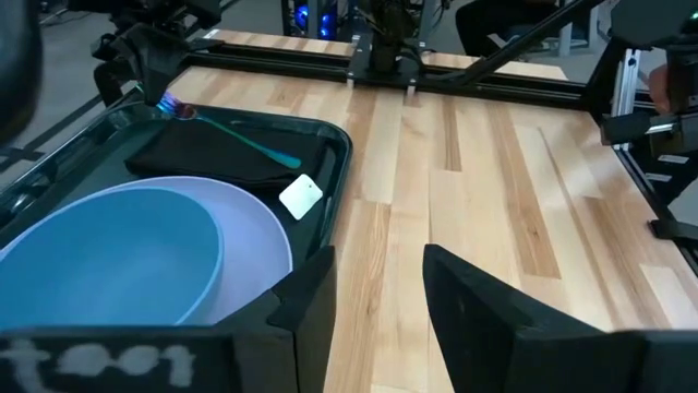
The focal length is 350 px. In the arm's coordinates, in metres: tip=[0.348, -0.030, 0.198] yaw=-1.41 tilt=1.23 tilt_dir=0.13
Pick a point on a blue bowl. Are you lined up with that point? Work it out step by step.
Blue bowl: pixel (115, 263)
Going straight down, the gripper lands: below the image
Error right in the image: about -0.203 m
Error up in the image: about 0.125 m
Image right, in the arm's axes = (cos(yaw), sin(yaw)) = (cos(-1.41), sin(-1.41)) = (0.160, -0.987)
Image up, in the arm's axes = (-sin(yaw), cos(yaw)) = (0.987, 0.160)
Move = error right * image right + error up * image up = -0.203 * (0.160, -0.987) + 0.125 * (0.987, 0.160) = (0.091, 0.220) m
Goal = tip + move = (0.348, -0.030) + (0.091, 0.220) = (0.439, 0.190) m
Length of the move = sqrt(0.091^2 + 0.220^2) = 0.238 m
Lined up (within 0.02 m)? 0.238 >= 0.02, so no
